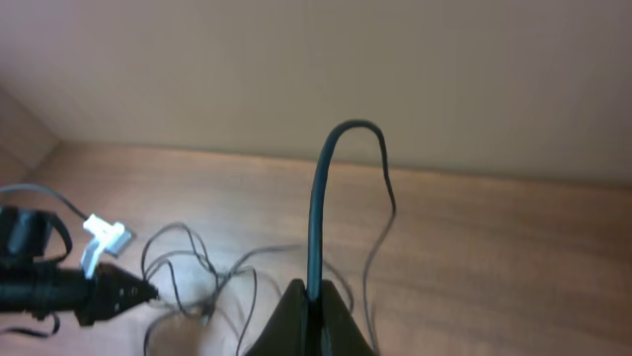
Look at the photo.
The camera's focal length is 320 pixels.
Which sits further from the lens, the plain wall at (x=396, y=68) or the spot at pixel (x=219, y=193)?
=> the spot at pixel (x=219, y=193)
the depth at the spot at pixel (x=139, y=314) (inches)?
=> 21.7 inches
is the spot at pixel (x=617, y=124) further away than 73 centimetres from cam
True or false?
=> false
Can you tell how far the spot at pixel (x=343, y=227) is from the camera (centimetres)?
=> 57.9 centimetres
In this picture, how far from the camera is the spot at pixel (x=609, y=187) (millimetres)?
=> 531 millimetres
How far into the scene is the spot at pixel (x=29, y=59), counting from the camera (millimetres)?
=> 672 millimetres
